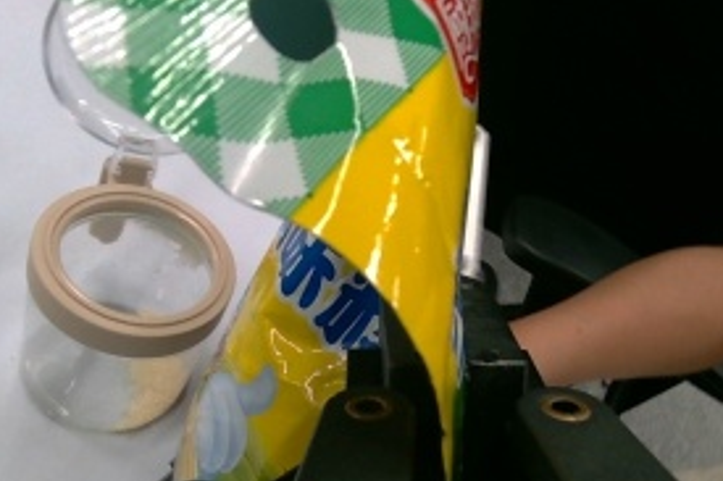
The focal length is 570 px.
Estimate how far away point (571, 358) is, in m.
0.38
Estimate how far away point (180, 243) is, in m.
0.26
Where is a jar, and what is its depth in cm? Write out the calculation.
Position in the image: (130, 261)
Edge pixels: (56, 416), (166, 195)
Apparent span = √((166 - 56)² + (416 - 195)²) = 247 px
Real span ≈ 11.9 cm
Distance from the camera = focal length · real span / apparent span = 570 · 11.9 / 247 = 27.5 cm
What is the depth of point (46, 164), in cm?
34.9
